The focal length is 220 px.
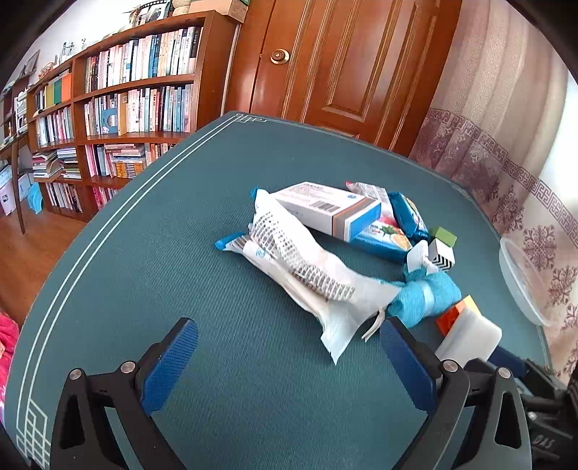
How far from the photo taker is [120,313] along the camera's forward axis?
0.13 metres

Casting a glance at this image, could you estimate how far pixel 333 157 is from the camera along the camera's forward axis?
15.46 inches

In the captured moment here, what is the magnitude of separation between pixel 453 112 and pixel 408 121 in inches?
12.79

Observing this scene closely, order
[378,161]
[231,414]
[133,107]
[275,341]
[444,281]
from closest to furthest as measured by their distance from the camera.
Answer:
[231,414] < [275,341] < [444,281] < [378,161] < [133,107]

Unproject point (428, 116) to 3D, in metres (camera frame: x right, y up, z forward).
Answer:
(0.555, 0.555, 0.647)

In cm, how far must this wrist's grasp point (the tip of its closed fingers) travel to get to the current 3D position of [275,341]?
3.3

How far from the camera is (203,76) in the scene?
0.53 metres

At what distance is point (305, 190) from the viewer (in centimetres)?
23.6

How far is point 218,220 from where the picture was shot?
0.712 feet

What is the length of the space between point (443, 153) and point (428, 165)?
0.266 feet

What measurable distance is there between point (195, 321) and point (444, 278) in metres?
0.22

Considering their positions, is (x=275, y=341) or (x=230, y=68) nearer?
(x=275, y=341)

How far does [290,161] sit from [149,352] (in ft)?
1.10

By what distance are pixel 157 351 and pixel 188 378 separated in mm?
59

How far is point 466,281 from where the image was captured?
241 millimetres

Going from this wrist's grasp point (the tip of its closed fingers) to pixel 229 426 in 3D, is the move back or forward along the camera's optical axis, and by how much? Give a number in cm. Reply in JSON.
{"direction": "back", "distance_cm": 2.9}

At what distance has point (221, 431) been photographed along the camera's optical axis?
0.320 feet

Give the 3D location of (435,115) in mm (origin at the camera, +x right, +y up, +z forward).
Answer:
(524, 500, 562)

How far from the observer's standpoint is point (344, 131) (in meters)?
0.83

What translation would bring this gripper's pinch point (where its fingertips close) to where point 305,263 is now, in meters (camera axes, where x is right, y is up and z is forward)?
(0.010, 0.029, 0.018)

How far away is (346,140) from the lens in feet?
1.62

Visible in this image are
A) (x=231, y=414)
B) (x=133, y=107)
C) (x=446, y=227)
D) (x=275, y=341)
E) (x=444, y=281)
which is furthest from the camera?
(x=133, y=107)

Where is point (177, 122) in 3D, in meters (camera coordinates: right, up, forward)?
(-0.464, 0.535, 0.706)

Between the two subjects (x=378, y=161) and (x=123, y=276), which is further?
(x=378, y=161)

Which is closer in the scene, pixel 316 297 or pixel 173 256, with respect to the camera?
pixel 316 297

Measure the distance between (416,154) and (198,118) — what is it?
83.0 cm

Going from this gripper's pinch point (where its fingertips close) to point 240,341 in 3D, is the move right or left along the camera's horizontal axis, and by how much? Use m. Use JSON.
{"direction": "left", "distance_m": 0.035}
